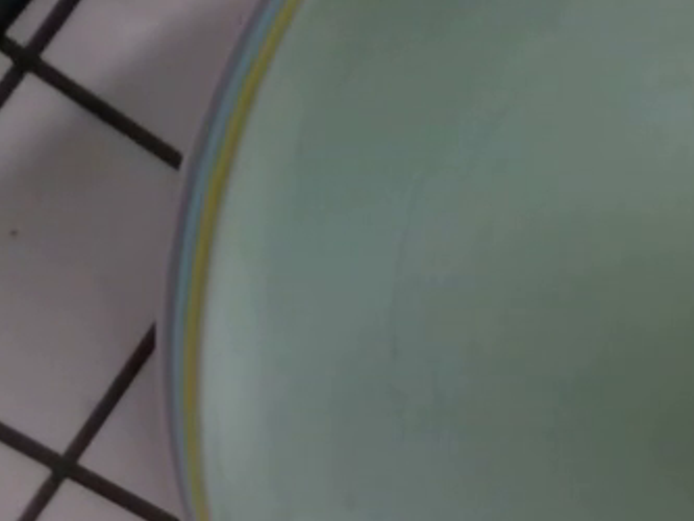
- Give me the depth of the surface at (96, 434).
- 20.7 centimetres
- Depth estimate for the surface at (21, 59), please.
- 19.7 centimetres
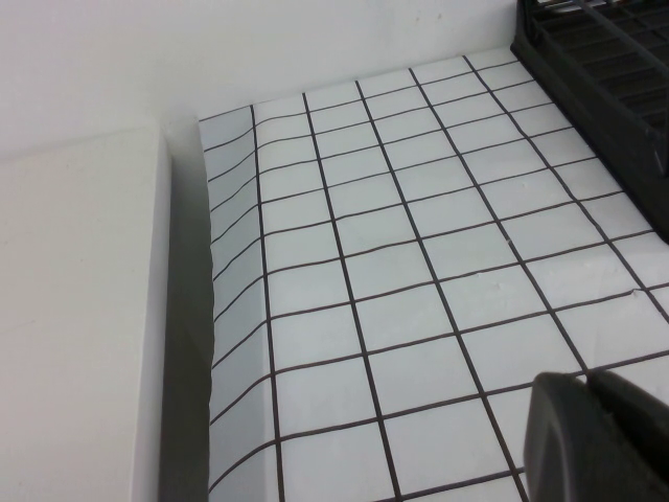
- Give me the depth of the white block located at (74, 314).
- 37.7 centimetres
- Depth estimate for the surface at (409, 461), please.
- 27.1 centimetres
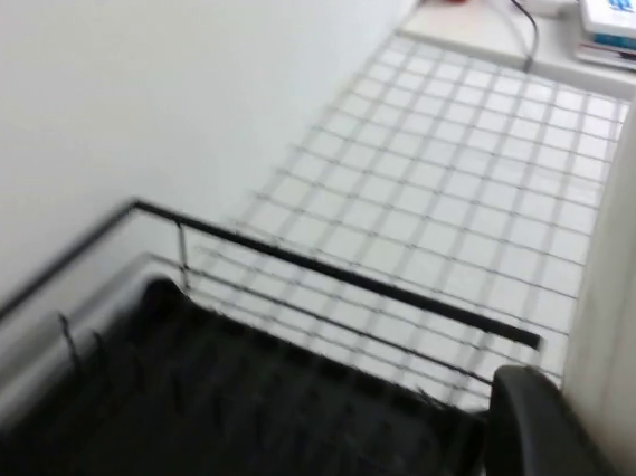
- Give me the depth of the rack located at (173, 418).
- 49.6 centimetres
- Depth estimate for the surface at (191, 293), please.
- 59.7 centimetres
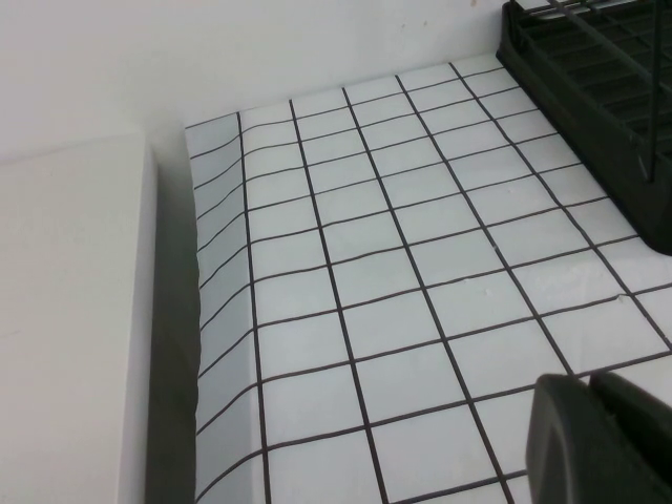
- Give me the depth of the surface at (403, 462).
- 27.3 centimetres
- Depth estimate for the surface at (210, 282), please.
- 39.1 centimetres
